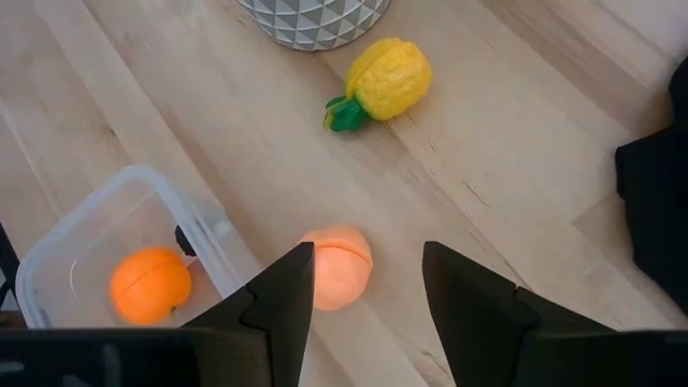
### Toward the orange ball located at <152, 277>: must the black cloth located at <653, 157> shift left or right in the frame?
left

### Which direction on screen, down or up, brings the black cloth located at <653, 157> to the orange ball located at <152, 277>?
down

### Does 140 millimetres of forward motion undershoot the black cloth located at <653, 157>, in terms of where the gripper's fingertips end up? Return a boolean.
false

